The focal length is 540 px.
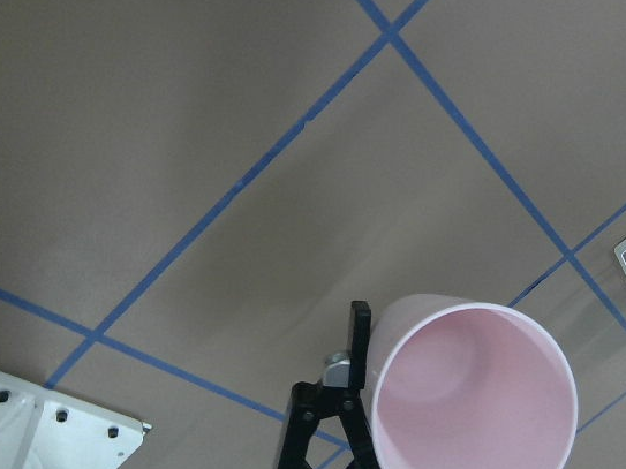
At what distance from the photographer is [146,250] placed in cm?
49.5

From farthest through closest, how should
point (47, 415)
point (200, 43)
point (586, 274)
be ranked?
point (586, 274) → point (47, 415) → point (200, 43)

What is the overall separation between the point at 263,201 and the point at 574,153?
0.346m

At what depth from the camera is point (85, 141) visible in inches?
16.83

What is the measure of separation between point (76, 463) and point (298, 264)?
0.329 metres

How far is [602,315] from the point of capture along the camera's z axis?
2.480 ft

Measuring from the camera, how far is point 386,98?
47.9 cm

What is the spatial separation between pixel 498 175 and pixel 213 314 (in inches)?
13.07

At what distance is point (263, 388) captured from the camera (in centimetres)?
63.6

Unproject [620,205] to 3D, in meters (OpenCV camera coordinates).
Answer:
(0.378, -0.035, 0.642)

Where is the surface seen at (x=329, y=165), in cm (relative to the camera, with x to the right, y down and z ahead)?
(1.5, -6.5, 49.9)

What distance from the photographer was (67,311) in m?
0.506

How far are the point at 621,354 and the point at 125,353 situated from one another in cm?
73.4

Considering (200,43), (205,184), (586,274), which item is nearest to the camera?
(200,43)

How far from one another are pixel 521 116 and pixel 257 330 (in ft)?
1.160

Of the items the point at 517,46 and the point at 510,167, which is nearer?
the point at 517,46

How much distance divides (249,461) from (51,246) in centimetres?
39.4

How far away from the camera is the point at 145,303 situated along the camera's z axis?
0.526 m

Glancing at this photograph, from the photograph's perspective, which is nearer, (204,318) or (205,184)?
(205,184)

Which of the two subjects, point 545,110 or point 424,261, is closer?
point 545,110

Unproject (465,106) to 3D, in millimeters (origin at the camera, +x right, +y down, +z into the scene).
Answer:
(145, -122, 506)

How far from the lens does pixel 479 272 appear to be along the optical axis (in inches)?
24.95

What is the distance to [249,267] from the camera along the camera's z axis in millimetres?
537
